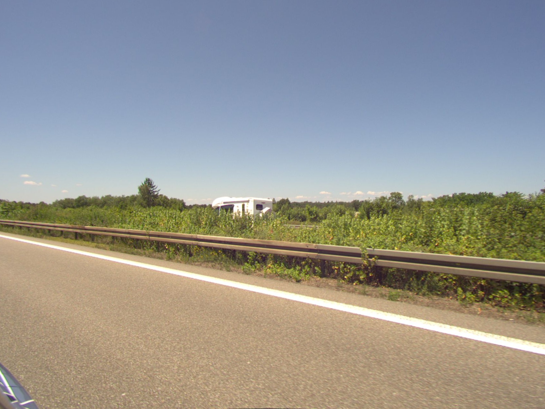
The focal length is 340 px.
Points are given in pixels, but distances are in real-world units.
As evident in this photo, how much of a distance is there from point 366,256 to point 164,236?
6.67 metres

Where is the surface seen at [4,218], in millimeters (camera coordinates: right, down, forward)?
(-20201, 1067, 25419)

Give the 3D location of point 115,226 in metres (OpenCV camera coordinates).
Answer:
(-6.01, 0.81, 12.98)

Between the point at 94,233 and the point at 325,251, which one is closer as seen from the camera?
the point at 325,251

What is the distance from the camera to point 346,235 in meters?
7.25

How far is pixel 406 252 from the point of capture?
5.68 m

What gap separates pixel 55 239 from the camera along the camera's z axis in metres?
16.8

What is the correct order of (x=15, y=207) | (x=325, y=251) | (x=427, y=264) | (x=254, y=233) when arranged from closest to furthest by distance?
(x=427, y=264) → (x=325, y=251) → (x=254, y=233) → (x=15, y=207)

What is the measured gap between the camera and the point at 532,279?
4665 mm

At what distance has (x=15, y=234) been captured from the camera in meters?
20.4

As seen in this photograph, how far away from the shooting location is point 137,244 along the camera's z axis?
12284 mm

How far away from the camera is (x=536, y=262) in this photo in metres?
4.55

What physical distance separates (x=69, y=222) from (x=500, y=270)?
2031cm

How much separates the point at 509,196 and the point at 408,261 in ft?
93.1

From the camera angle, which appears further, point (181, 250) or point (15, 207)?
point (15, 207)

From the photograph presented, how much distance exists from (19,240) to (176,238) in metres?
11.7

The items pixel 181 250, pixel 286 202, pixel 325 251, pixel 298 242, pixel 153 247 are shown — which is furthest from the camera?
pixel 286 202

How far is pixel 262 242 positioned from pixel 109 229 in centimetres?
931

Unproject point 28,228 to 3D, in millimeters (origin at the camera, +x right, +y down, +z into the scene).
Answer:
(-15025, 1451, 20804)

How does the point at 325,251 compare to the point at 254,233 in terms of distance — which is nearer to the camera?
the point at 325,251

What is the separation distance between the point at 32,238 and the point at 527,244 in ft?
67.5

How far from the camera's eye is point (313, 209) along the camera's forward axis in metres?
40.5

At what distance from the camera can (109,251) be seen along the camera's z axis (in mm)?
11834
